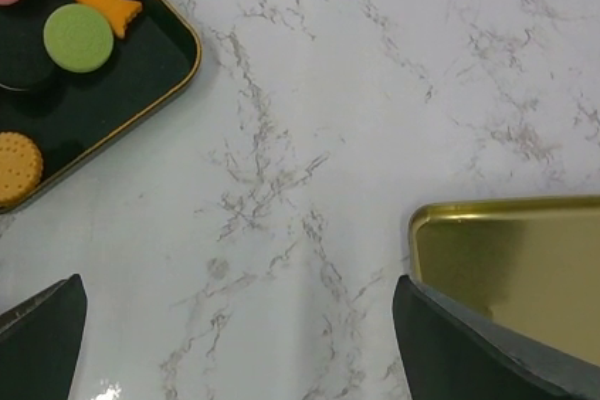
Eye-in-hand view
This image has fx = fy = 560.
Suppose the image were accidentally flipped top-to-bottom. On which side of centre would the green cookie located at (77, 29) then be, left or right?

left

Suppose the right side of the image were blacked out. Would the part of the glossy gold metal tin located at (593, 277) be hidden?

yes

